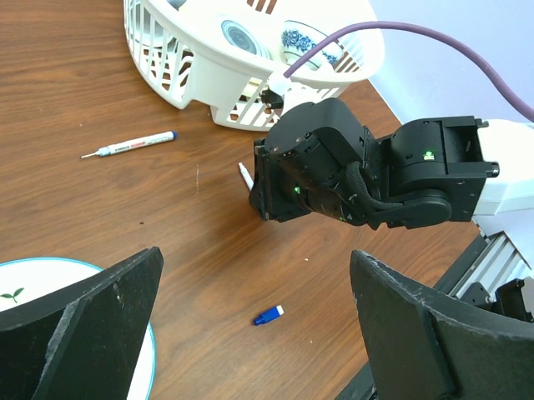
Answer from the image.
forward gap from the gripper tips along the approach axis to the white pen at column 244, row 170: 28.3 cm
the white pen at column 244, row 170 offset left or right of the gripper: 3.2 cm left
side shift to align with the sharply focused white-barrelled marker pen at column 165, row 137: 13.8 cm left
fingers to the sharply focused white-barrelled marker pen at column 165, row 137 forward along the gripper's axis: 28.8 cm
